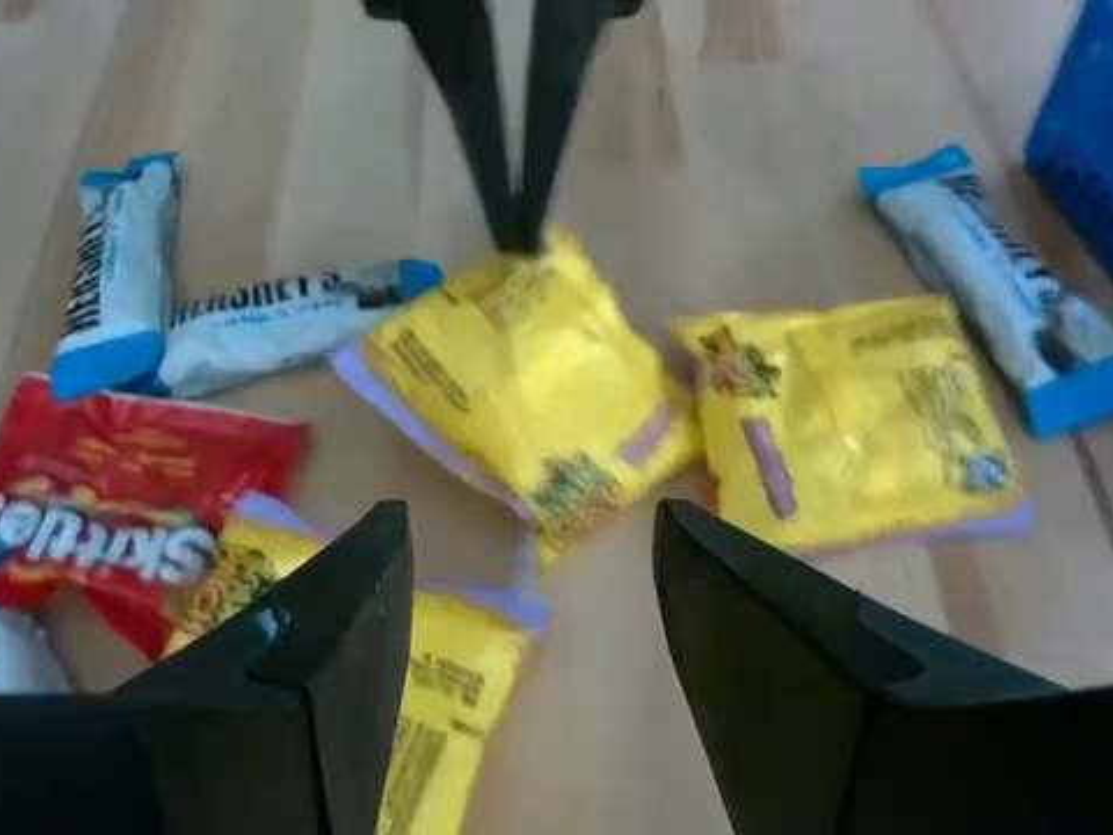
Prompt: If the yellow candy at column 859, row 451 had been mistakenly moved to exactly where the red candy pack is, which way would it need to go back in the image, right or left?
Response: right

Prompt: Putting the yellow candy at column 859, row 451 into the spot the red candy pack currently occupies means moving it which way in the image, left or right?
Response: left

